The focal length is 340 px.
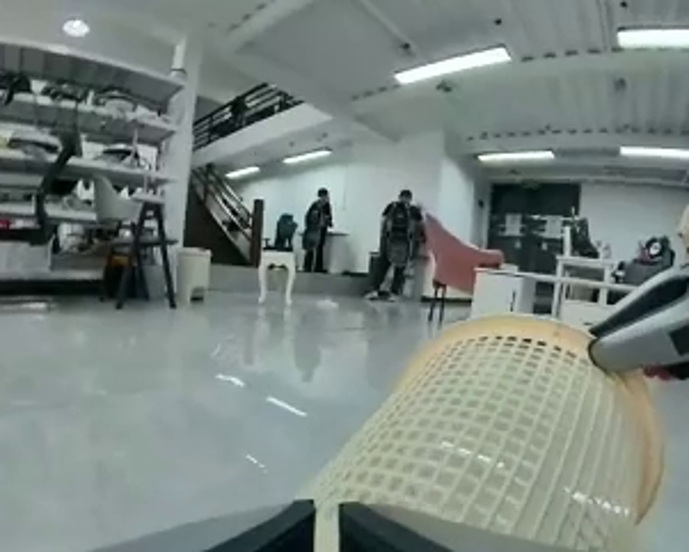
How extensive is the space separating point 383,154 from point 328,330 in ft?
15.631

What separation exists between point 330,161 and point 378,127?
50.20 inches

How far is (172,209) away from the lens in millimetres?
2951

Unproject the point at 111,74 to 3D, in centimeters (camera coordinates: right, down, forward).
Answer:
(-185.2, -171.1, 236.3)

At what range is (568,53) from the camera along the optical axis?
3.111 m

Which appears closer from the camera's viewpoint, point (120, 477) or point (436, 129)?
point (120, 477)

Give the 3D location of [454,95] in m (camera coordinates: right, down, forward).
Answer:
(1.487, -2.501, 4.503)

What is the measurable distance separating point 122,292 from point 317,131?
185.10 inches

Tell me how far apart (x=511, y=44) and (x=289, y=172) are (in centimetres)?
470.6

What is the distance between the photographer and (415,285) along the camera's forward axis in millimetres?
5396

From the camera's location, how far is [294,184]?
6.907m

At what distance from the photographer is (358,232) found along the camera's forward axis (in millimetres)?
6080

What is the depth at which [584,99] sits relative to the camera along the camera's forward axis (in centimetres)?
391.8

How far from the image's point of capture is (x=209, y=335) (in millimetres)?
1358

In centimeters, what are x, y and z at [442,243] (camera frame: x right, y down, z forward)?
(80.3, -27.3, 281.5)

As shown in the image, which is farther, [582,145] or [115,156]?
[582,145]

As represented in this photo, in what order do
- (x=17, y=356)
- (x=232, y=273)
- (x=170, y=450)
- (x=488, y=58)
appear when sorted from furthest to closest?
(x=232, y=273) > (x=488, y=58) > (x=17, y=356) > (x=170, y=450)

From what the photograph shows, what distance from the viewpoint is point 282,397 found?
745 millimetres

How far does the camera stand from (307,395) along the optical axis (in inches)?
30.73

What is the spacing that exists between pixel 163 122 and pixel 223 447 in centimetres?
291.3

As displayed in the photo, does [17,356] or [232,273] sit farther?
[232,273]

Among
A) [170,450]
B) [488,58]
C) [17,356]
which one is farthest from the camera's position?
[488,58]

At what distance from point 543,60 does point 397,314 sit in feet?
10.585
